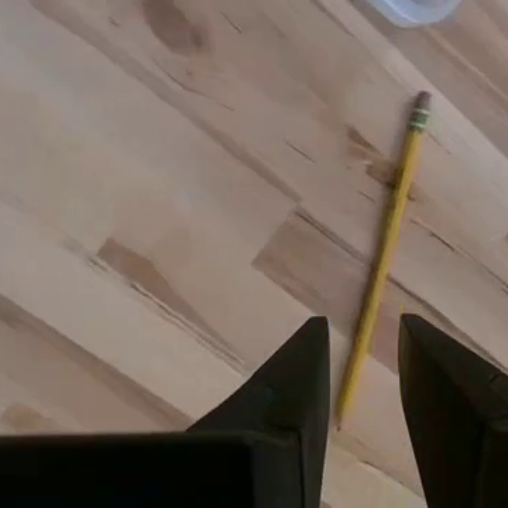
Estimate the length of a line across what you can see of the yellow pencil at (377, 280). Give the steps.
Physical size ≈ 18.7 cm
Edge pixels: (342, 422), (425, 92)
Apparent size = √((425 − 342)² + (422 − 92)²) = 340 px
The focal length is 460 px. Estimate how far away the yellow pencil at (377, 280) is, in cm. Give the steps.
Distance from the camera = focal length × physical size ÷ apparent size = 460 × 18.7 ÷ 340 = 25.3 cm
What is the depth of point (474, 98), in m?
0.242
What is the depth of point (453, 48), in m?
0.235
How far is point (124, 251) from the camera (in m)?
0.230
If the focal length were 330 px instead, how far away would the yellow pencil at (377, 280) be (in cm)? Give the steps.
Distance from the camera = focal length × physical size ÷ apparent size = 330 × 18.7 ÷ 340 = 18.1 cm
